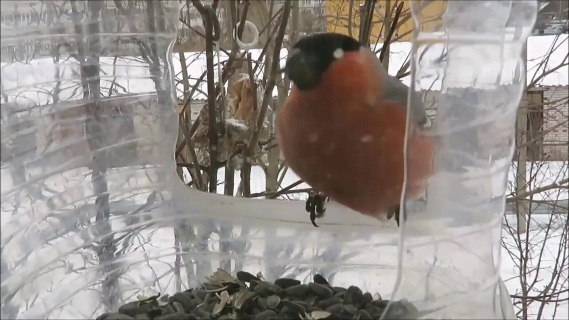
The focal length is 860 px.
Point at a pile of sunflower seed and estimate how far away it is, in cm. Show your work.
Pixel: (263, 301)
Edges: (97, 319), (413, 306)
Size in the image = sqrt((413 - 97)**2 + (319 - 306)**2) = 316 px
True size ~ 13.5 cm
Distance from the camera = focal length * true size / size in the image = 860 * 13.5 / 316 = 36.7 cm
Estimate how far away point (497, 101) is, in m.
0.310
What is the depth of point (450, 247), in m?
0.315
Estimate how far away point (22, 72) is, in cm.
34.8
